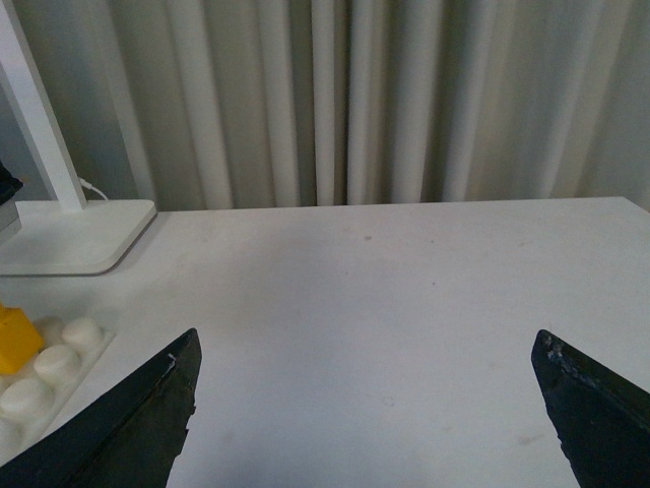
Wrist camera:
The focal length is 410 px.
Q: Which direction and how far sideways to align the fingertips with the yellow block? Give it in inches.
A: From here, 9.3 inches left.
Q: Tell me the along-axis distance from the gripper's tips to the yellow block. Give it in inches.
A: 5.9 inches in the pointing direction.
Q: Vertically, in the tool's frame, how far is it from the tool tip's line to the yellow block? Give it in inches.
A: It's 5.6 inches down.
